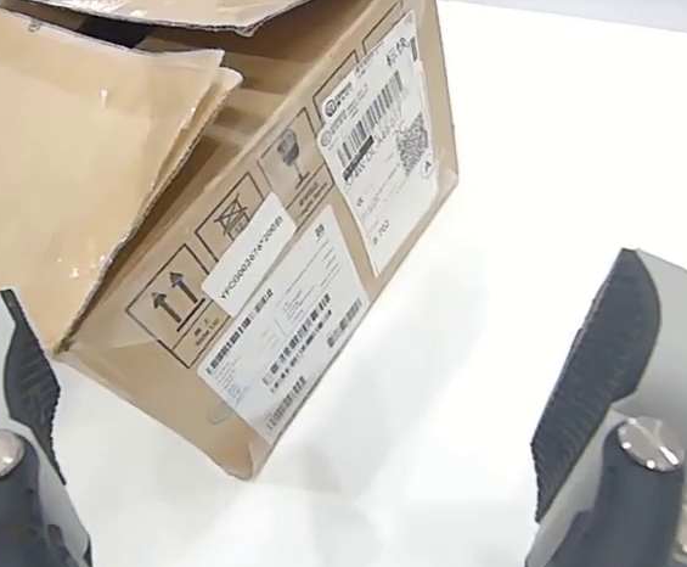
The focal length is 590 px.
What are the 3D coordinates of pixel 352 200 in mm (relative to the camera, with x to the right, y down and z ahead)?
(3, -40, 301)

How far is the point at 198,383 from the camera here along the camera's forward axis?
0.874 feet

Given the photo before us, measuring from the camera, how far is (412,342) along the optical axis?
13.39 inches

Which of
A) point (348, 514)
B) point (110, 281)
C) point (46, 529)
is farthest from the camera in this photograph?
point (348, 514)

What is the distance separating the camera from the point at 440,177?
363 millimetres

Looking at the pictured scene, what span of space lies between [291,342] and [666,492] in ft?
0.82

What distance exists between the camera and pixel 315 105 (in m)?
0.25

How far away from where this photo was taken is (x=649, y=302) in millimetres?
85

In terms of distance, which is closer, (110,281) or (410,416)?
(110,281)

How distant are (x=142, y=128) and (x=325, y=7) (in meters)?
0.10

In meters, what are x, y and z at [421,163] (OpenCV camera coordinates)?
(0.043, -0.066, 0.337)

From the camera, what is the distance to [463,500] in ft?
0.95

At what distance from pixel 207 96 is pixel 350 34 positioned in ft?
0.25

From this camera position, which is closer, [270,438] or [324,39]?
[324,39]

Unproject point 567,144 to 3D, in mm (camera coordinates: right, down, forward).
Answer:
(144, -87, 378)

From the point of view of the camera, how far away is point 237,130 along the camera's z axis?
23.2 cm

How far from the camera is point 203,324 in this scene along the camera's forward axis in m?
0.25

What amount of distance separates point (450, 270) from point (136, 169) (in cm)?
20.3

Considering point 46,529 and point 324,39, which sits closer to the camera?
point 46,529

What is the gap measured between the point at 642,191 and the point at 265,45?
236 mm

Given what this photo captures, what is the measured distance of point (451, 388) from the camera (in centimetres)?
32.0

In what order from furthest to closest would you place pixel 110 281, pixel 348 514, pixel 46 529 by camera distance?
1. pixel 348 514
2. pixel 110 281
3. pixel 46 529

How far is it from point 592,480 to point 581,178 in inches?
12.63
